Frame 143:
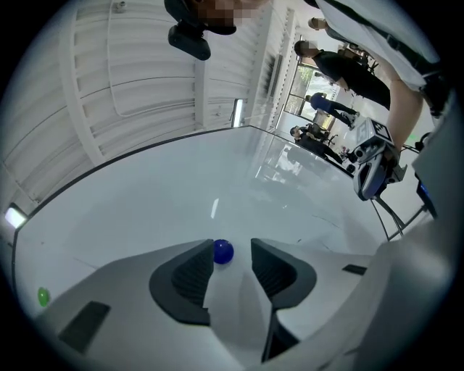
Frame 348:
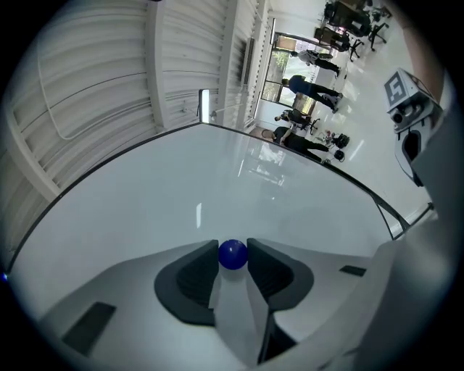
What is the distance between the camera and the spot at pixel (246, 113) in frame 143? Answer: approximately 9.6 ft
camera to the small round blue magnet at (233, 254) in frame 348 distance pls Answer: approximately 0.3 ft
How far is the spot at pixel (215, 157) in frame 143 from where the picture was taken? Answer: approximately 0.9 ft
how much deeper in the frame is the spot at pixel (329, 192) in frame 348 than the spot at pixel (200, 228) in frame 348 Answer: approximately 0.4 ft
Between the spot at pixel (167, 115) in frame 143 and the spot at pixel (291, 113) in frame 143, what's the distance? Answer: approximately 20.8 ft
